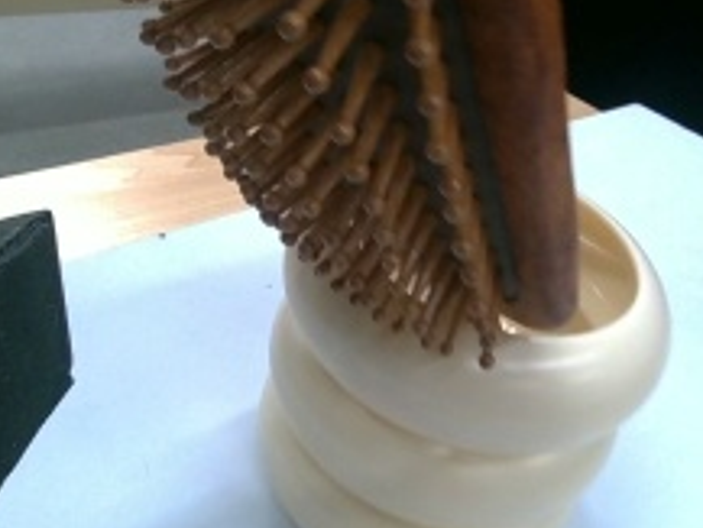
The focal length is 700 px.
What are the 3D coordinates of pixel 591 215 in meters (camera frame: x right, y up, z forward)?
(0.068, 0.014, 0.201)

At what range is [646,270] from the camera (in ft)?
0.604

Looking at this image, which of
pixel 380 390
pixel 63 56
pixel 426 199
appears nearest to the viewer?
pixel 426 199

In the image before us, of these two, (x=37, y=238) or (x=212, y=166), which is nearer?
(x=37, y=238)

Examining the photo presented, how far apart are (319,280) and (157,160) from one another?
0.854 ft

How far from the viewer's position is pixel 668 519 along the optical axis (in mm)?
245

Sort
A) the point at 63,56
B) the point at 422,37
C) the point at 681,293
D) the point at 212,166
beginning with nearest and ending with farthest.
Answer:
the point at 422,37
the point at 681,293
the point at 212,166
the point at 63,56

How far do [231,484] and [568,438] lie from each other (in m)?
0.109

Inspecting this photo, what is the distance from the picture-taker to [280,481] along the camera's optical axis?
212 mm

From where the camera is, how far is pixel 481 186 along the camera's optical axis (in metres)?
0.108

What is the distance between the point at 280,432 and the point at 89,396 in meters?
0.077

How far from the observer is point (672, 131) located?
50.0cm

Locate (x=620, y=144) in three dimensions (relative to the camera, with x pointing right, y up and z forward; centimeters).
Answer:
(18.0, 8.1, 47.1)

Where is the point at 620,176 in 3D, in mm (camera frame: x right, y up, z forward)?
(166, 55, 435)

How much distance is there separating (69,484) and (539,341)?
0.488ft

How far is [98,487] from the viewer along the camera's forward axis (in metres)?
0.217

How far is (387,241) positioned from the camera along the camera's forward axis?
0.310 feet

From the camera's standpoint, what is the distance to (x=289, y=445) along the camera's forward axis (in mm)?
204

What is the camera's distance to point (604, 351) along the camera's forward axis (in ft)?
0.535

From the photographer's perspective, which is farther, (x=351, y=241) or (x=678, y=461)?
(x=678, y=461)

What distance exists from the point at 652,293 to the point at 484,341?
0.065m

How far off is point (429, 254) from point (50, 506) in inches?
5.99

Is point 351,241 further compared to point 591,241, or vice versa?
point 591,241
